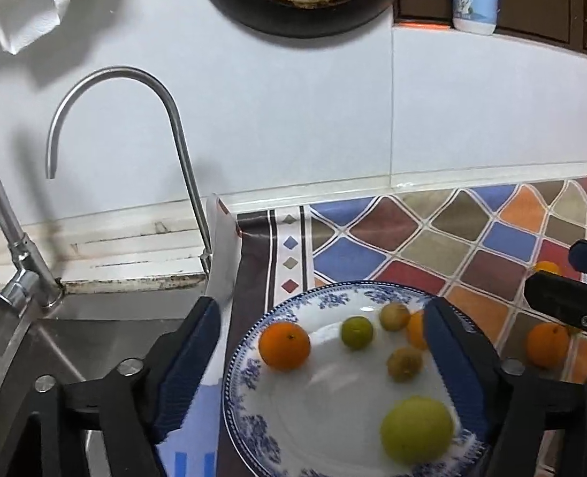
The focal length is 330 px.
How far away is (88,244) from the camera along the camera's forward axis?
0.420m

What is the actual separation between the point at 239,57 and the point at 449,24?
0.284 m

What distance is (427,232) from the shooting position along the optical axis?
396 millimetres

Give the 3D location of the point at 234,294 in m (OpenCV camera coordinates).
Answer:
(-0.063, 0.060, 0.341)

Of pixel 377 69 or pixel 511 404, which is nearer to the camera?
pixel 511 404

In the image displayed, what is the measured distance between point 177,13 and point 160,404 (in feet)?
1.172

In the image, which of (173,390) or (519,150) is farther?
(519,150)

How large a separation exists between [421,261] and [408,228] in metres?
0.063

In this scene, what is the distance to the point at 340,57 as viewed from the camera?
12.45 inches

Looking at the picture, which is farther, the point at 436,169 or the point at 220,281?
the point at 436,169

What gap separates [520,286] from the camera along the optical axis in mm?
295

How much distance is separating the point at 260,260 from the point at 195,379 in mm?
292

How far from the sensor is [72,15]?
0.831 ft

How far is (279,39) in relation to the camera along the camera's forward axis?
0.991 ft

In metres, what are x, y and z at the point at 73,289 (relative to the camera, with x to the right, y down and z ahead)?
(-0.316, 0.078, 0.390)

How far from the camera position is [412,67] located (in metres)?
0.323

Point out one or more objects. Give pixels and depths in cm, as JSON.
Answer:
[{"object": "small green fruit", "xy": [357, 333], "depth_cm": 25.8}, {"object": "orange", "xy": [284, 345], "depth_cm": 24.5}, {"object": "blue-and-white plate", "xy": [239, 403], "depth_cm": 22.9}]

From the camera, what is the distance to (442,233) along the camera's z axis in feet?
1.280
